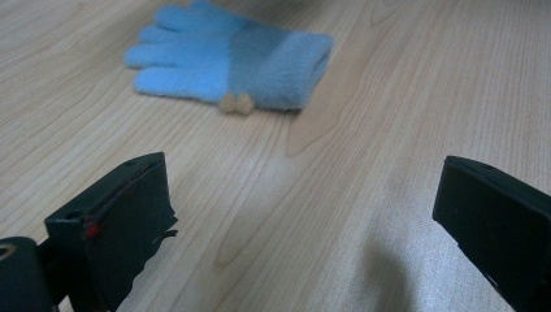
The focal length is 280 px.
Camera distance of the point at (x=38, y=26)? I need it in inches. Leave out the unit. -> 8.5
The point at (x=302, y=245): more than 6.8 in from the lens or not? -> Nope
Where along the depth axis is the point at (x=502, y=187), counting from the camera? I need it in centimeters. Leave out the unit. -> 6.6
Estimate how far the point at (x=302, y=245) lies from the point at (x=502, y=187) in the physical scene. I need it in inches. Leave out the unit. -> 2.7
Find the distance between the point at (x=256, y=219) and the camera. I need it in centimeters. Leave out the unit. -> 12.0
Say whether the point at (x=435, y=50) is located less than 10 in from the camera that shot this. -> Yep
